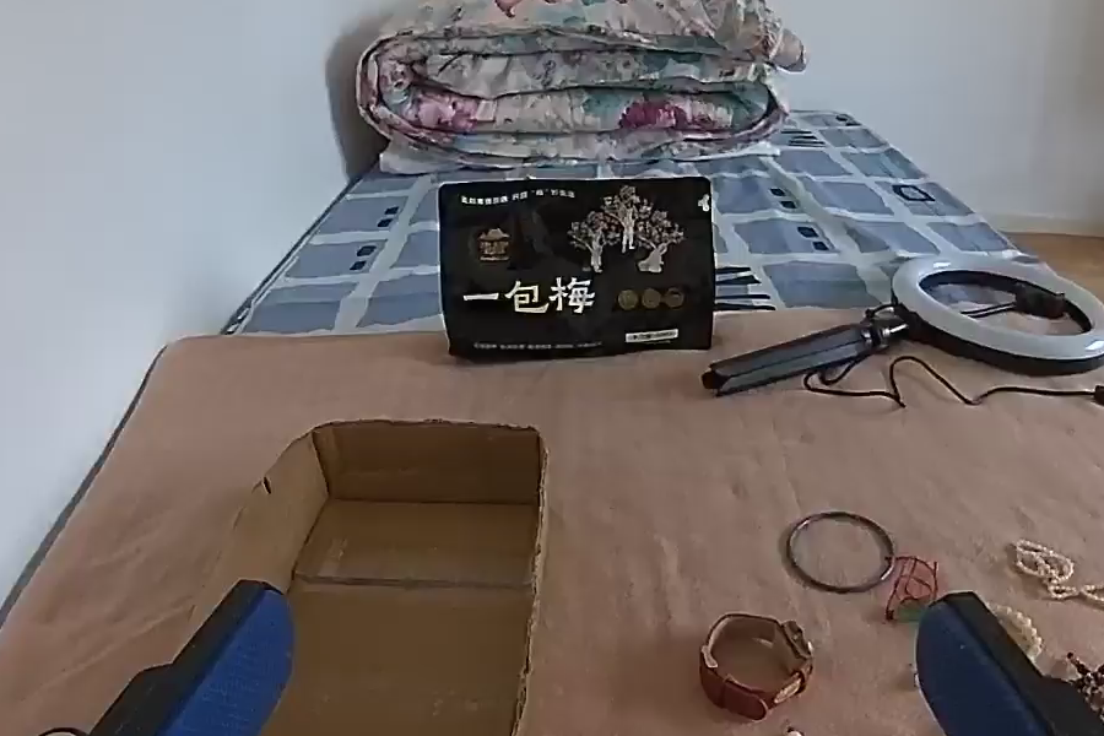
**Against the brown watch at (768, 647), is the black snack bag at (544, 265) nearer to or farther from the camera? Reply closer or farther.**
farther

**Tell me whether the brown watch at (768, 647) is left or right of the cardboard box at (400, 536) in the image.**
right

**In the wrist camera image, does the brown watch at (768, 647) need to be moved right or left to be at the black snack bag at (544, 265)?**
left

